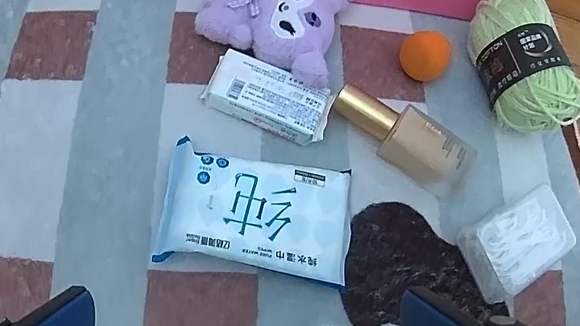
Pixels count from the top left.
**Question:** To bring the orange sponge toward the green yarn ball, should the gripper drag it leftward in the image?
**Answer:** no

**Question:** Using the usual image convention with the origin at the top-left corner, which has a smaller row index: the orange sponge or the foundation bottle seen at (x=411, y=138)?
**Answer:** the orange sponge

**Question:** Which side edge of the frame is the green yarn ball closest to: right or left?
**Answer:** right

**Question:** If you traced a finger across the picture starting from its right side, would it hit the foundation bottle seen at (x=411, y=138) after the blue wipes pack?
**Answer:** no

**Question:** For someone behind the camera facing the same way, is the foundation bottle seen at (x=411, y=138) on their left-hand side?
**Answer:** no

